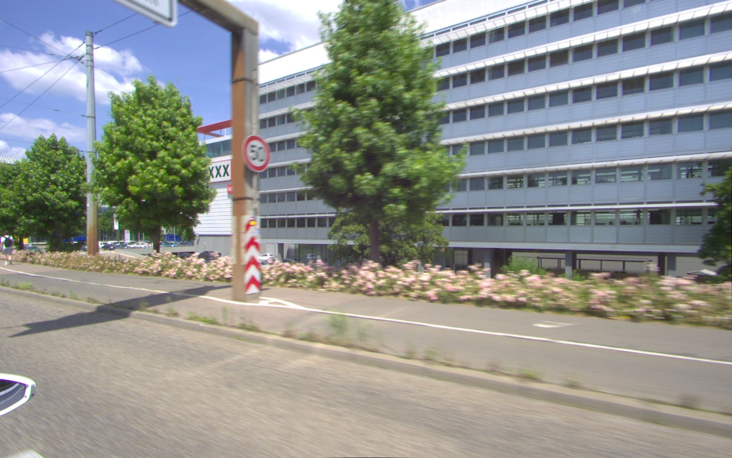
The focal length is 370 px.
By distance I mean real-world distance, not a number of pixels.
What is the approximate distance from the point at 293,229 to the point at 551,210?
3153 centimetres

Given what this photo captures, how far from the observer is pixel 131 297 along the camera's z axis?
8938mm

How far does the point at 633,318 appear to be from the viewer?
608 cm

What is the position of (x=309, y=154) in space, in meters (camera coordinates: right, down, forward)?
(-1.65, -2.25, 10.79)

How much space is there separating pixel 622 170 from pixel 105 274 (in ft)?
117

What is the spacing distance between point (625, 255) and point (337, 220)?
38676 mm

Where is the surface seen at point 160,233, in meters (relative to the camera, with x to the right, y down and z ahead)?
(-8.85, -0.09, 16.08)

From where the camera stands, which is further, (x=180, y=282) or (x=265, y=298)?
(x=180, y=282)

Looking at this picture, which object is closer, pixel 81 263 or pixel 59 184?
pixel 81 263

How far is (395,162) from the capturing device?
8.60 meters

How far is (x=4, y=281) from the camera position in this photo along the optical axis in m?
12.6

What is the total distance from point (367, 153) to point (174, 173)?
950 cm

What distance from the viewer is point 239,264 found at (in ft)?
26.1

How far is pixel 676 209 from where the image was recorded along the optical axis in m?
28.9

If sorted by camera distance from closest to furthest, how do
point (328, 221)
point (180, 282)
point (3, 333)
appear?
point (3, 333)
point (180, 282)
point (328, 221)

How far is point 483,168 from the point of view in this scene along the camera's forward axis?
36807mm

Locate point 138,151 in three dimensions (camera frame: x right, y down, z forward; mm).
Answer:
(-8556, -3051, 14050)

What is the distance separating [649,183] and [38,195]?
138 ft

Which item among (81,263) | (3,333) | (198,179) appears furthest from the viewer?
(81,263)

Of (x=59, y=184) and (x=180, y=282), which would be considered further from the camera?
(x=59, y=184)

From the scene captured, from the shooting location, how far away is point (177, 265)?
13.1 meters

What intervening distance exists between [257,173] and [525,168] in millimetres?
32111

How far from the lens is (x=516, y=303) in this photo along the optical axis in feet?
22.6
